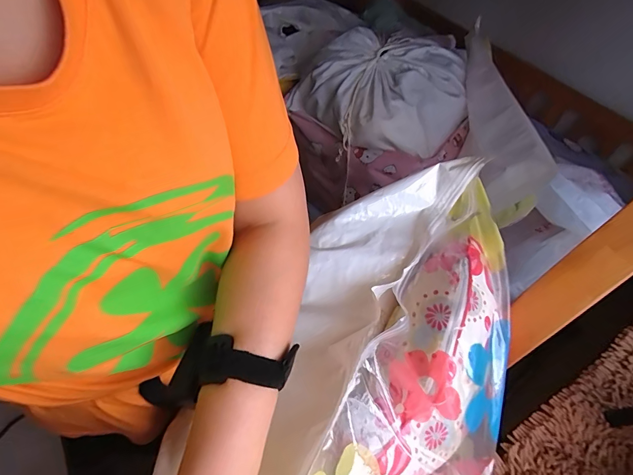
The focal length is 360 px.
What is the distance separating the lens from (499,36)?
1431 millimetres

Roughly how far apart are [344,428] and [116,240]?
0.304m

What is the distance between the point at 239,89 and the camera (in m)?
0.243

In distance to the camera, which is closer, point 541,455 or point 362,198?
point 362,198

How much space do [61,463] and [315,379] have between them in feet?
1.452

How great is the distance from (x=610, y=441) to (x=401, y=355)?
0.518 metres

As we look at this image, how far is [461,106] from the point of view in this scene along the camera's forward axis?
0.898 metres

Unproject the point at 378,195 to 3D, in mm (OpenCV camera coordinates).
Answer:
(94, -64, 554)

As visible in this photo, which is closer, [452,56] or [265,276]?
[265,276]

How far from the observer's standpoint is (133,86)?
17.9 centimetres

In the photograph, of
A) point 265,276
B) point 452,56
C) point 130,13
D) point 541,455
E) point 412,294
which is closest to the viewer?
point 130,13

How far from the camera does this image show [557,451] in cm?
64.8

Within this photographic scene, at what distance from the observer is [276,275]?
30.4cm

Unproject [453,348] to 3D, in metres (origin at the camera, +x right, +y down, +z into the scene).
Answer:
(0.170, 0.138, 0.454)

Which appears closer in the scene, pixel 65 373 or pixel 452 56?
pixel 65 373

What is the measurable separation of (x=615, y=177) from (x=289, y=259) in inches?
57.98

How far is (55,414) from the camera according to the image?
1.285 feet

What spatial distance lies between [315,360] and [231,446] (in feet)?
0.630

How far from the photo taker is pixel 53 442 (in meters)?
0.560

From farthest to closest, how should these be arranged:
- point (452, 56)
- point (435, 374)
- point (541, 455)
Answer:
point (452, 56)
point (541, 455)
point (435, 374)

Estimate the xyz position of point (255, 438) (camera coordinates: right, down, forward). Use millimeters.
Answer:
(-45, 147, 268)

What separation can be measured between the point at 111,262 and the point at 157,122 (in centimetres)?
8.2

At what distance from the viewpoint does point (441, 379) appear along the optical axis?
0.434 m
